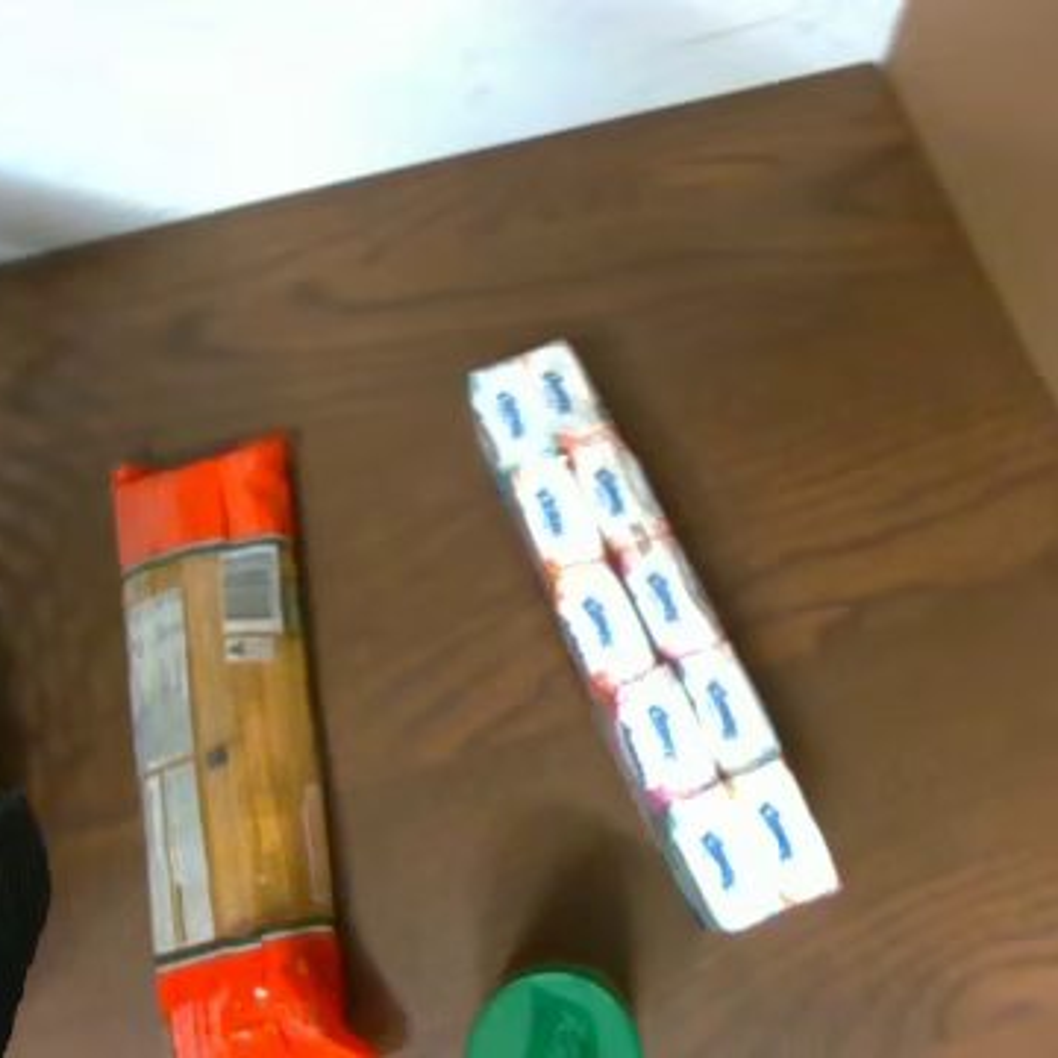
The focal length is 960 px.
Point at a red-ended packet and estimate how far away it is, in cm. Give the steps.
Location: (248, 956)
Opposite edges: (138, 771), (316, 746)
Size in pixels = sqrt((316 - 138)^2 + (771 - 746)^2) = 180 px
Actual size: about 7.9 cm
Distance = focal length * actual size / size in pixels = 960 * 7.9 / 180 = 42.1 cm
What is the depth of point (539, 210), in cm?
57.7
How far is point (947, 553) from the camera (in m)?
0.497
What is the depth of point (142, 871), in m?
0.444
